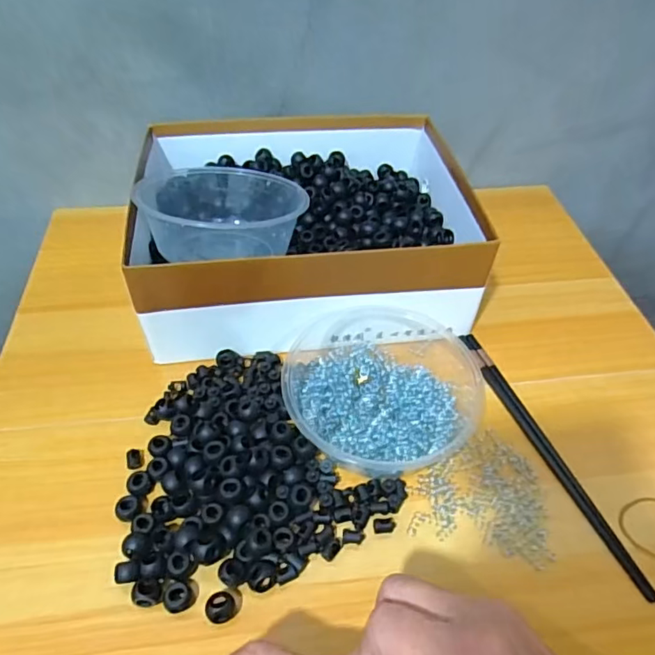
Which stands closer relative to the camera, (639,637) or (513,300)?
(639,637)

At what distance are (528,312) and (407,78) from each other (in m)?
0.275

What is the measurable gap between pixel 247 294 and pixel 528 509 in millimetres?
262

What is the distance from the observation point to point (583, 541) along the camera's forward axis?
1.204ft

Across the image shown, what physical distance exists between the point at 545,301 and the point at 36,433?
1.575 feet

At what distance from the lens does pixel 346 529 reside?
1.189 feet

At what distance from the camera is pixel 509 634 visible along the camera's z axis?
8.45 inches

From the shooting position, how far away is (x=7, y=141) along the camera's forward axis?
1.804ft

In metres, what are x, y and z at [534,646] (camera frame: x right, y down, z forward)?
(0.087, 0.134, 0.223)

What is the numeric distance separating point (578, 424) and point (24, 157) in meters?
0.603

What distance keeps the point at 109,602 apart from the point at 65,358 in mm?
218

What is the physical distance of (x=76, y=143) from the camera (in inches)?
22.18

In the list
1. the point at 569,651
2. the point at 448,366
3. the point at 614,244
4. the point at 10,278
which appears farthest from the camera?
the point at 614,244

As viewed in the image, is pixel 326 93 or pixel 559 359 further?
pixel 326 93

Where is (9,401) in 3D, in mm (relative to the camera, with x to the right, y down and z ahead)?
(-259, 60, 431)

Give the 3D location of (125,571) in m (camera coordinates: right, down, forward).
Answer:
(-0.127, 0.154, 0.334)

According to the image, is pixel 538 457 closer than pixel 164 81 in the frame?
Yes

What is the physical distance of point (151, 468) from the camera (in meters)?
0.384

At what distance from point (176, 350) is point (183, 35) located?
0.298 metres

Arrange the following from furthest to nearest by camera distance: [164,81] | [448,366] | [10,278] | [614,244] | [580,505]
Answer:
[614,244] → [10,278] → [164,81] → [448,366] → [580,505]

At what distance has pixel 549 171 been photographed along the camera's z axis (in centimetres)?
67.7

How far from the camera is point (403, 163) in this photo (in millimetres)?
590

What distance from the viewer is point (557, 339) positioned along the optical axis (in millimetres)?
508
